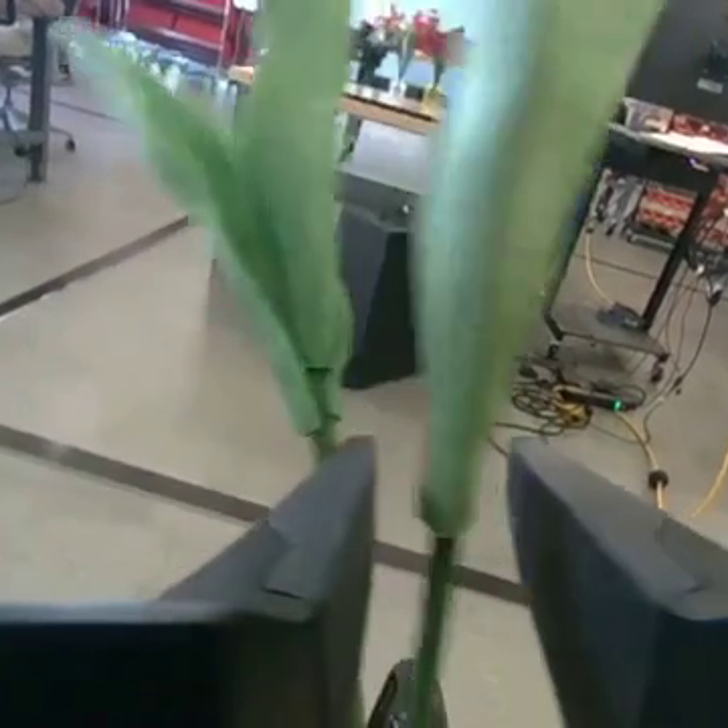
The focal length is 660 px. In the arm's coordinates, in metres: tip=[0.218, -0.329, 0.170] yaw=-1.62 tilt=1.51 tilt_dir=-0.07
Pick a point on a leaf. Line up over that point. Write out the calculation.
Leaf: pixel (500, 158)
Where the gripper would land: (459, 469)
Offset right in the image ≈ -0.009 m, after correcting for the viewing angle (in raw pixels, the point is right of the landing spot)
Offset up in the image ≈ 0.002 m
Image right, in the arm's axes = (cos(yaw), sin(yaw)) = (cos(-1.62), sin(-1.62)) = (-0.049, -0.999)
Image up, in the arm's axes = (-sin(yaw), cos(yaw)) = (0.999, -0.049)
Move = offset right × image right + offset up × image up = -0.009 × (-0.049, -0.999) + 0.002 × (0.999, -0.049) = (0.002, 0.009) m
New position = tip + move = (0.218, -0.329) + (0.002, 0.009) = (0.220, -0.320) m
Distance to move = √(0.002² + 0.009²) = 0.009 m
Lined up before the move (within 0.02 m)? 0.009 < 0.02, so yes
